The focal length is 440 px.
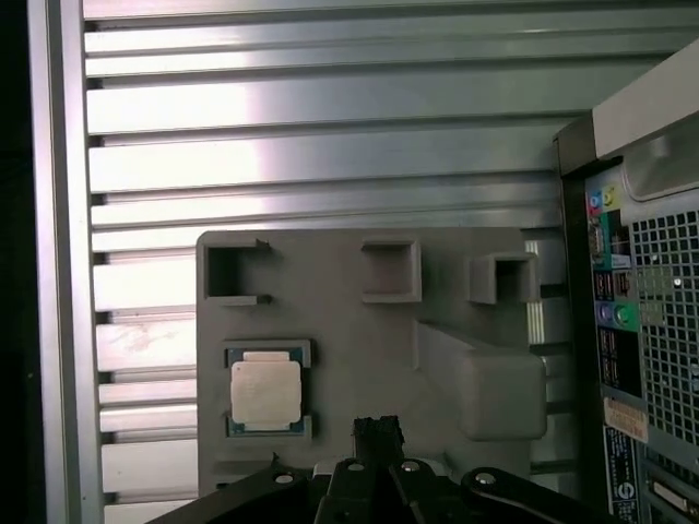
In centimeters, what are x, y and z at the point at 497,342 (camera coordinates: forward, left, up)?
(28.8, -10.0, -5.0)

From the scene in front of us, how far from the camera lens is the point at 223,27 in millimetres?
294

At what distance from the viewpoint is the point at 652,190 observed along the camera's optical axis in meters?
0.223

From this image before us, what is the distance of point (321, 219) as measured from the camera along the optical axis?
29.2 centimetres

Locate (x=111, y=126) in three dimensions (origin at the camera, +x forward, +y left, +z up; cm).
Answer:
(29.0, 15.9, 9.5)

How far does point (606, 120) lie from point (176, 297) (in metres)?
0.278

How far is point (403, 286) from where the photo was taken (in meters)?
0.278

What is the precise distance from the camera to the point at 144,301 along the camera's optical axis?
0.946ft

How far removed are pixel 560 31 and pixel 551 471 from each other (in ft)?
0.994

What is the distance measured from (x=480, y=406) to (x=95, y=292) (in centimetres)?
25.8

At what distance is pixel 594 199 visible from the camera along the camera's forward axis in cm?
26.7

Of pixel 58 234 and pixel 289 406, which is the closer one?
pixel 289 406

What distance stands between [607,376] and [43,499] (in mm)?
375

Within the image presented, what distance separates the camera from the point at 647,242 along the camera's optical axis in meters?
0.227

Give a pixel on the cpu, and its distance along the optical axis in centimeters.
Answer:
[264,391], 26.7 centimeters

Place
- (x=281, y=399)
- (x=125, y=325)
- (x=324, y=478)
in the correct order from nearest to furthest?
(x=324, y=478) < (x=281, y=399) < (x=125, y=325)

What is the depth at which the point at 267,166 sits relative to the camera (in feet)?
0.958

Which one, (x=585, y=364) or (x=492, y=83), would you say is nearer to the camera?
(x=585, y=364)
